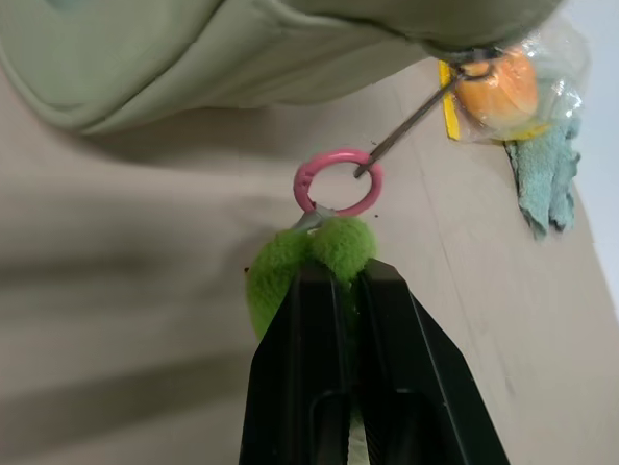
- Camera distance of point (128,441) in inches?
- around 4.0 inches
- Camera distance of point (478,210) in inches?
- around 12.1 inches
- Camera distance of point (143,293) in inches?
- around 4.4 inches
- Camera distance of point (135,94) in inches?
- around 3.8 inches
